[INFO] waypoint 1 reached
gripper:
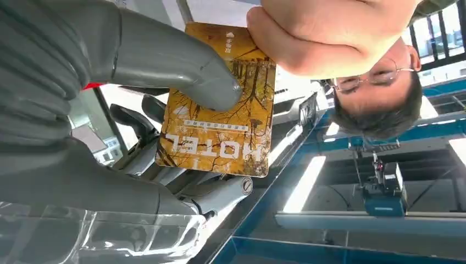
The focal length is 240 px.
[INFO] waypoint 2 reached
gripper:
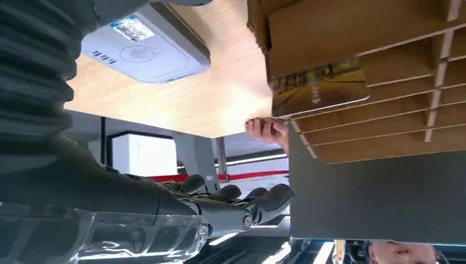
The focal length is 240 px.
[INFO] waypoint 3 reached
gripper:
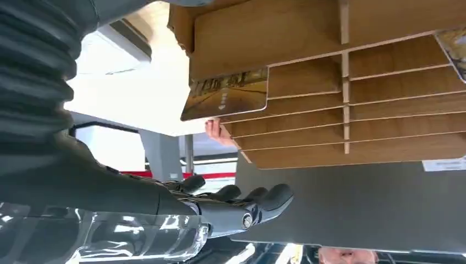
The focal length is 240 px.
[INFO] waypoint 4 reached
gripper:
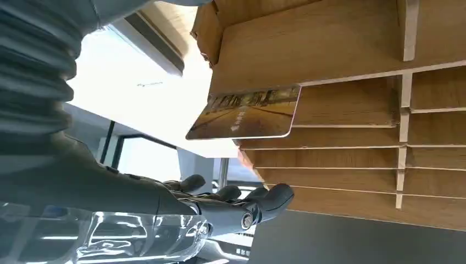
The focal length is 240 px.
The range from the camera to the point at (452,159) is 0.13 meters.
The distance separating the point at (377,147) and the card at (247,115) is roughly 0.08 meters.
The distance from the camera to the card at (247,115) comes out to 0.12 meters.
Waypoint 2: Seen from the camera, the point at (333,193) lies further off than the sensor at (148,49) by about 0.14 meters.
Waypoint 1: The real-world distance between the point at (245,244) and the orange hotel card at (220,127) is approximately 2.55 meters.
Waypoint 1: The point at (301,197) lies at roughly 2.88 meters from the camera.
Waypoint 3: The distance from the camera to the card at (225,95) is 0.15 meters.
